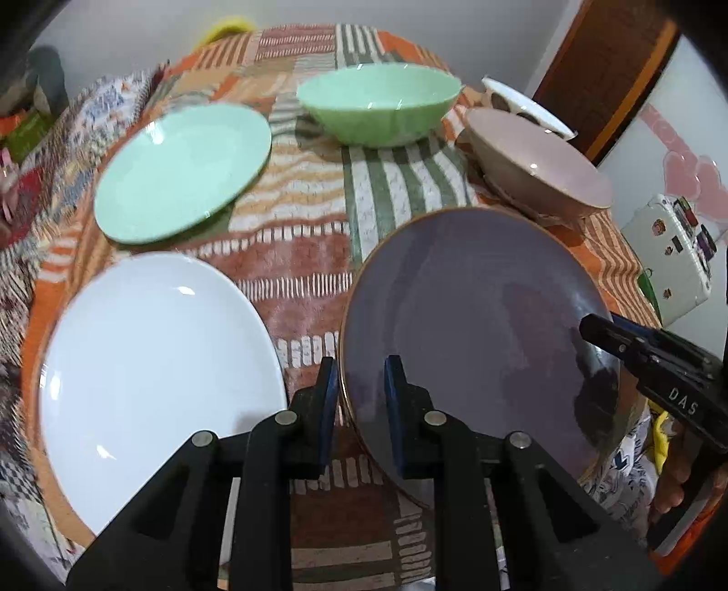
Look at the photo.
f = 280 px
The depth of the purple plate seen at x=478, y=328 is 0.152m.
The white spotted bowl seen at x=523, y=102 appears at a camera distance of 0.299m.
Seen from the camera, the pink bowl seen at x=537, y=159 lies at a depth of 0.232m.
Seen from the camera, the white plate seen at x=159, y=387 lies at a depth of 0.126m.
